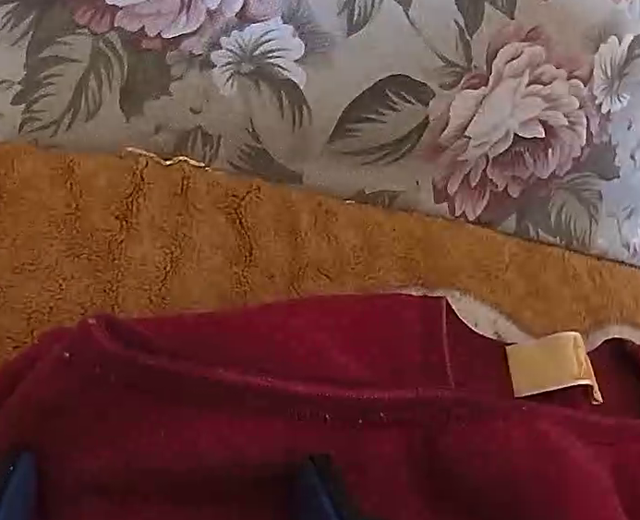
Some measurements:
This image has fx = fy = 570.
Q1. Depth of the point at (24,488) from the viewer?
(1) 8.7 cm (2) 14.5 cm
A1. (1) 8.7 cm

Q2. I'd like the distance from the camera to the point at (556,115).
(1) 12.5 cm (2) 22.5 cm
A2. (2) 22.5 cm

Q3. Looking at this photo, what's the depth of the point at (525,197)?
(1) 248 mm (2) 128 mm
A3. (1) 248 mm

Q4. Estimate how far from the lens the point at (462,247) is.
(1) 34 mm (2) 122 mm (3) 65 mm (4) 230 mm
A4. (4) 230 mm

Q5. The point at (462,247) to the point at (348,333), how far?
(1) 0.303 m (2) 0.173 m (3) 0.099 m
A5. (3) 0.099 m

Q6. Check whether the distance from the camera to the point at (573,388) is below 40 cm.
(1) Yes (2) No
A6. (1) Yes

